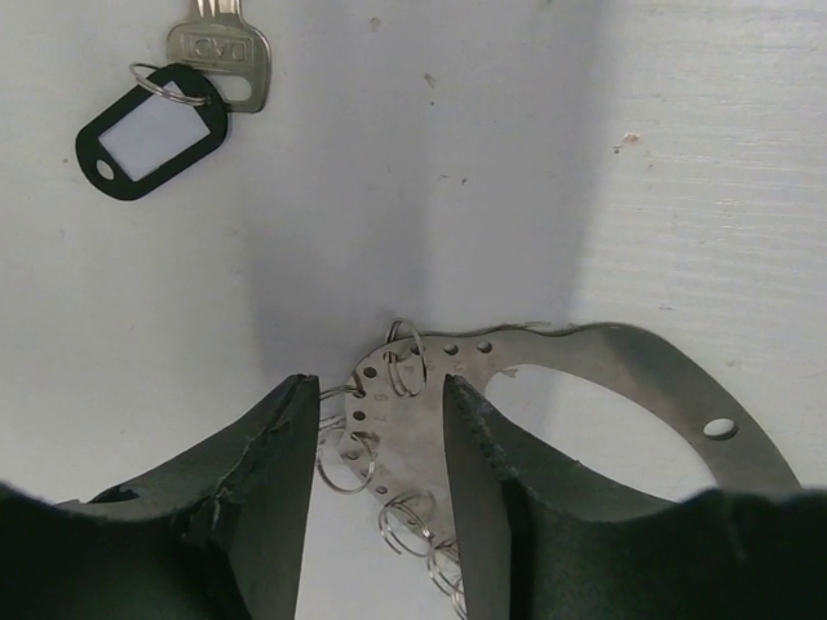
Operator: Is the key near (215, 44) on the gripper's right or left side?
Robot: Left.
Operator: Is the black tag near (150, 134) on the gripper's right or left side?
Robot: Left.
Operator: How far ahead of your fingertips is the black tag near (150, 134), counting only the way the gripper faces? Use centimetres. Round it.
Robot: 4 cm.
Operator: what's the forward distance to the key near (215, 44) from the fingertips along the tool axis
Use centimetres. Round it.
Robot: 5 cm.
